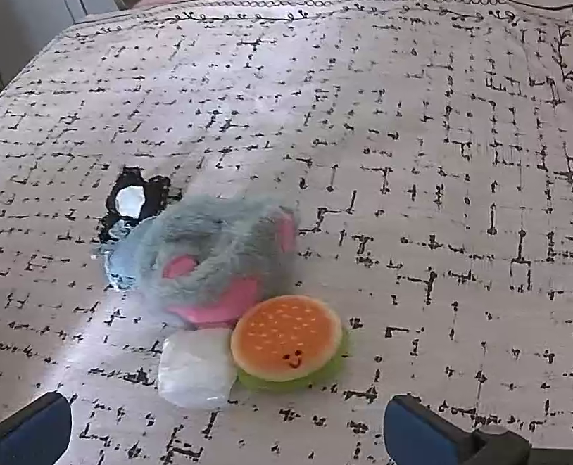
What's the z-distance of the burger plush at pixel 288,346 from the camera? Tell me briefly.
The camera is 0.271 meters from the burger plush at pixel 288,346.

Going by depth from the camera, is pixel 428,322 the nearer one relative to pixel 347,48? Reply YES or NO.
YES

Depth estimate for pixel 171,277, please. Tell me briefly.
0.284 meters, roughly.

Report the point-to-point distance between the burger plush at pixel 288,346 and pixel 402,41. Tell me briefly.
Estimated: 0.381 meters.

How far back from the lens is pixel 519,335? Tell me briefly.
Depth: 0.286 meters.

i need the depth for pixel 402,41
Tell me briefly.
It's 0.521 meters away.

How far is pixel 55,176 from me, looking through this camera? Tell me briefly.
That's 0.483 meters.

